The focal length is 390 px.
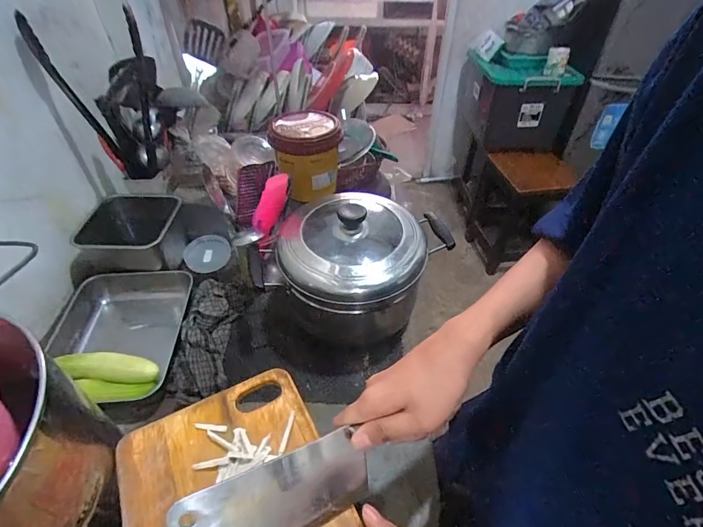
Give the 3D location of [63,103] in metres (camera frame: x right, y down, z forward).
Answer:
(-0.490, -0.273, 0.664)

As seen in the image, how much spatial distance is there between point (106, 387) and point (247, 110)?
2.781 ft

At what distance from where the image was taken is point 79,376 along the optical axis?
1.897 ft

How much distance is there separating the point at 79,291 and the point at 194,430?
1.518 ft

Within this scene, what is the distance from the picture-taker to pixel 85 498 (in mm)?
323

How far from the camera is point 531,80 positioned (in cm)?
163.2

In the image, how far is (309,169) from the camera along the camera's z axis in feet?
2.28

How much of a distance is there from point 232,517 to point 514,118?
1792 millimetres

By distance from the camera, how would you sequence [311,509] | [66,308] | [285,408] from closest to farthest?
[311,509]
[285,408]
[66,308]

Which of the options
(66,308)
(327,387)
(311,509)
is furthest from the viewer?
(66,308)

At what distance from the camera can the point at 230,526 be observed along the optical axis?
308 millimetres

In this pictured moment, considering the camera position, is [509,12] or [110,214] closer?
[110,214]

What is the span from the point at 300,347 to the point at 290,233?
0.18m

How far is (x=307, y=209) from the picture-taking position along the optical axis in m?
0.64

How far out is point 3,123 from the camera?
581mm

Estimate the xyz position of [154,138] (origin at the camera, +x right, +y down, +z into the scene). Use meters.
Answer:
(-0.392, -0.249, 0.776)

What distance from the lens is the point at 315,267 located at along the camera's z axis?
1.776ft

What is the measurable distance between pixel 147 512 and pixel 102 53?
0.90 m

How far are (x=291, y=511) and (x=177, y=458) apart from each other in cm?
12.8

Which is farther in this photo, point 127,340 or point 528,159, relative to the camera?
point 528,159

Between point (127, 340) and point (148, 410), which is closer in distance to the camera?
point (148, 410)

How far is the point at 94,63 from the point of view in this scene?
0.83 m

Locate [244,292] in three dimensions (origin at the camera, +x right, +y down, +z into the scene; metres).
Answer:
(-0.196, 0.053, 0.716)
